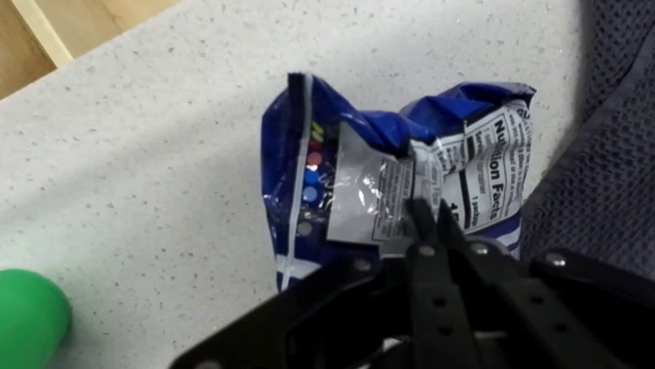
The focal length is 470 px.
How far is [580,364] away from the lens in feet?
0.255

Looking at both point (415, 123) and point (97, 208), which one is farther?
point (97, 208)

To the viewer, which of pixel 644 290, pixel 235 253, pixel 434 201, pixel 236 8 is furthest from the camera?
pixel 235 253

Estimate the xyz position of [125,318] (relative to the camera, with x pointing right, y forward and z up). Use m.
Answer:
(-0.124, 0.290, -0.082)

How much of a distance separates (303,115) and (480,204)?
0.258 feet

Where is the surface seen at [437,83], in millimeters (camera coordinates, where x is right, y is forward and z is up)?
(59, 248, 54)

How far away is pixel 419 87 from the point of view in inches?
9.77

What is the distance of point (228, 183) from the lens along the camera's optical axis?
26.4 cm

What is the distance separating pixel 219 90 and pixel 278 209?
10.3 centimetres

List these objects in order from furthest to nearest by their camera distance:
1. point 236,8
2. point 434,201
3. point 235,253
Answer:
point 235,253, point 236,8, point 434,201

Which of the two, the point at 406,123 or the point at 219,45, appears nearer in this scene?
the point at 406,123

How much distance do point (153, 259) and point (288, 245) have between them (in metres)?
0.137

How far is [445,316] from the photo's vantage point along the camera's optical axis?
0.094 m

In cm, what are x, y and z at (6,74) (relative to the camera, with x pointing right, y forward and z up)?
(-75.9, 113.1, 25.9)

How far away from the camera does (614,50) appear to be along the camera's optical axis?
0.228 meters

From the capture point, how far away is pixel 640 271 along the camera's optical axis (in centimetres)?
25.9

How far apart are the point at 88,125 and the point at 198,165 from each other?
0.060 meters

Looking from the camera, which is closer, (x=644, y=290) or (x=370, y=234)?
(x=644, y=290)

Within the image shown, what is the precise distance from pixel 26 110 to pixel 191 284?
0.129 m

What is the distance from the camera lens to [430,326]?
0.299ft

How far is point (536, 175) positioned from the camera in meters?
0.267

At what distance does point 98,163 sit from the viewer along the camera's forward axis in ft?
0.850

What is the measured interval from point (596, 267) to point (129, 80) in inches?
8.91
